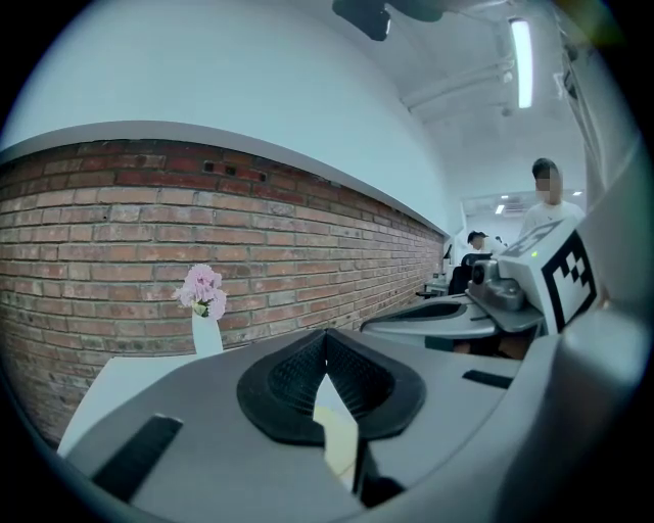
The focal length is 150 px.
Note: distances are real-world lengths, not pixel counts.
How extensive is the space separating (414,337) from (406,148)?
57.42 inches

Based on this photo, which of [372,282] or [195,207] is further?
[372,282]

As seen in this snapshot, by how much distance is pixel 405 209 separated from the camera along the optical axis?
1.028 meters

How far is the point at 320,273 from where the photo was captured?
680 mm

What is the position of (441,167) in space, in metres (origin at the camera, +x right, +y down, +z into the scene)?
(1.889, -1.520, 1.942)

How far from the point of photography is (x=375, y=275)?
3.116 ft

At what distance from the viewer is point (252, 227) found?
497mm

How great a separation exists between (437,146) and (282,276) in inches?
126.51

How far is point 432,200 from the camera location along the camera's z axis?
1411 mm

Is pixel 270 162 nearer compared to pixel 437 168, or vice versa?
pixel 270 162

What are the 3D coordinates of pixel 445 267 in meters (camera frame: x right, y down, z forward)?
(1.982, 0.124, 2.202)

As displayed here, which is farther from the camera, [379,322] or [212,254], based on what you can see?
[212,254]

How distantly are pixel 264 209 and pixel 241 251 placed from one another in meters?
0.169

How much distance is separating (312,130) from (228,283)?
615 mm

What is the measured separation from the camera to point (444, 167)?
2083 mm

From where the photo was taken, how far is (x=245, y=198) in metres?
0.474

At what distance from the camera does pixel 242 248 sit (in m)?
0.479
